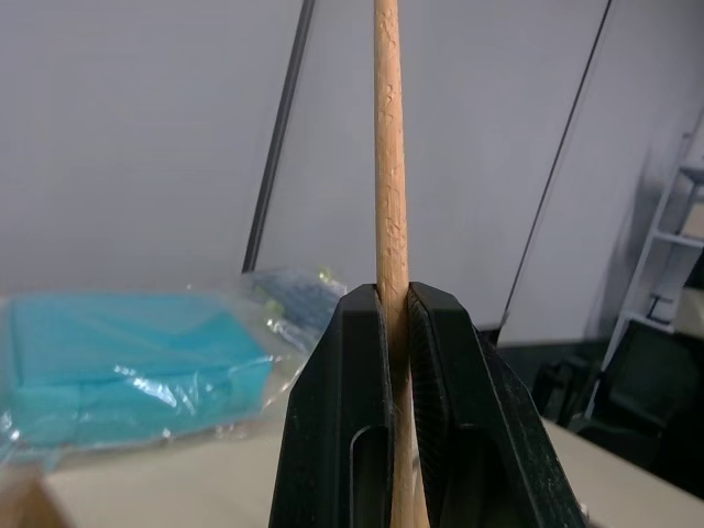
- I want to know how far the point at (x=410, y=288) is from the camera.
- About 9.2 cm.
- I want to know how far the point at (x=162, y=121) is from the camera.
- About 77.8 cm.
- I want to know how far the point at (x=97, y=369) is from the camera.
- About 34.5 cm.
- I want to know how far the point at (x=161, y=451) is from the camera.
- About 38.1 cm.
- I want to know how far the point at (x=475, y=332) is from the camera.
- About 7.4 cm.
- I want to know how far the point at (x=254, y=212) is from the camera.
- About 96.8 cm.
